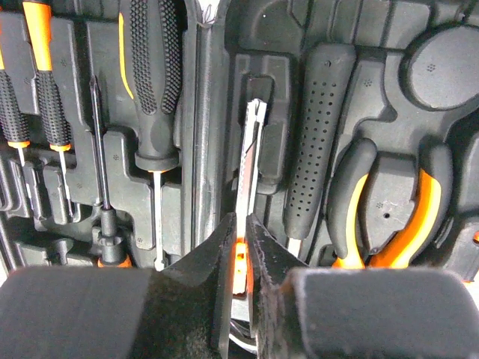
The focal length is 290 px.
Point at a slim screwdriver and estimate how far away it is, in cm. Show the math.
Pixel: (55, 123)
Opposite edges: (40, 110), (62, 106)
Span in pixels = √((62 − 40)² + (110 − 106)²) = 22 px
Actual span ≈ 1.2 cm
Depth = focal length × actual span ÷ span in pixels = 290 × 1.2 ÷ 22 = 15.8 cm
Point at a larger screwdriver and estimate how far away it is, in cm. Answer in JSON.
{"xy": [148, 35], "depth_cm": 13.2}
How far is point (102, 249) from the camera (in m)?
0.20
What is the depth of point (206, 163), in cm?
15.6
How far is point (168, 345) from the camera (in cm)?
3.3
